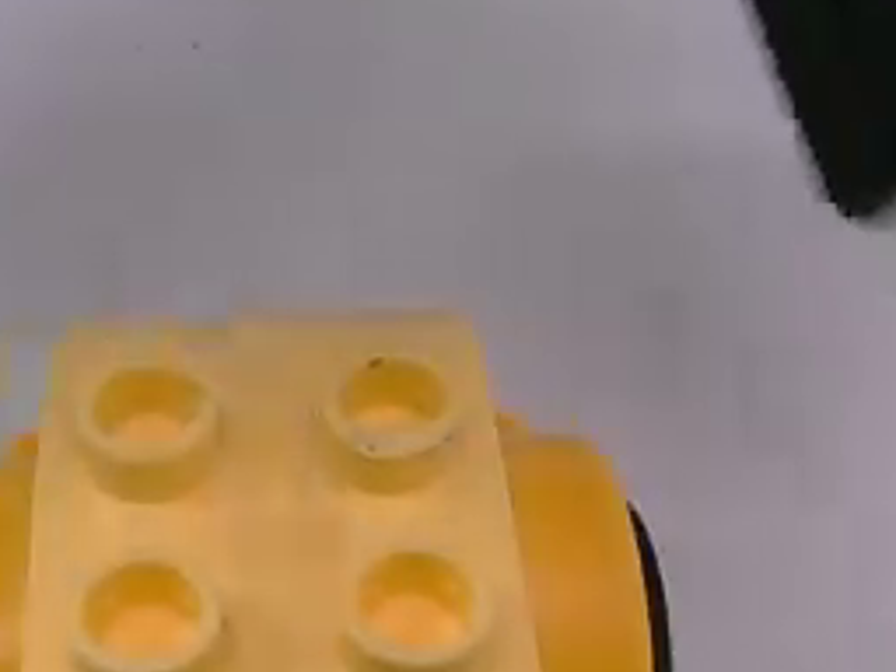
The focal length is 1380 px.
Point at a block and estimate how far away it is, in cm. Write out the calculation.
Position in the image: (278, 652)
Edges: (22, 613), (526, 591)
Span in the image = √((526 - 22)² + (613 - 591)²) = 504 px
True span ≈ 3.3 cm
Depth = focal length · true span / span in the image = 1380 · 3.3 / 504 = 9.0 cm
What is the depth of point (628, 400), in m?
0.157
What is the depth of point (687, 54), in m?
0.200
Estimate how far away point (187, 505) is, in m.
0.094
